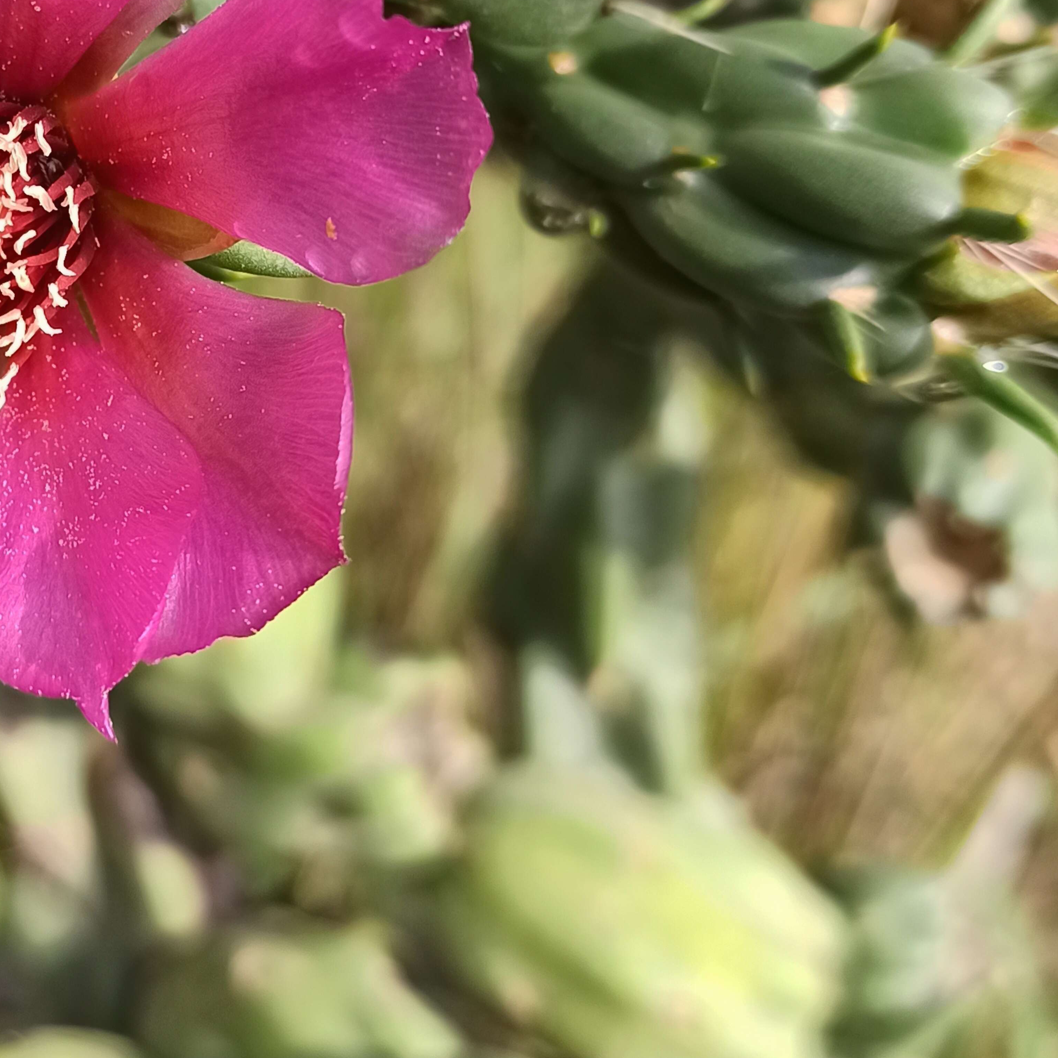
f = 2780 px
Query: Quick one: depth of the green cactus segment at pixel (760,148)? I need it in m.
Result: 0.179
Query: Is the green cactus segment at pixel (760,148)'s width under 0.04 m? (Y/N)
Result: Y
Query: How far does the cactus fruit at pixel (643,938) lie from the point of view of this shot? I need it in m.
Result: 0.243
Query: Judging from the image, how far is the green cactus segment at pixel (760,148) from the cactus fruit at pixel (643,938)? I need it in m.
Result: 0.094
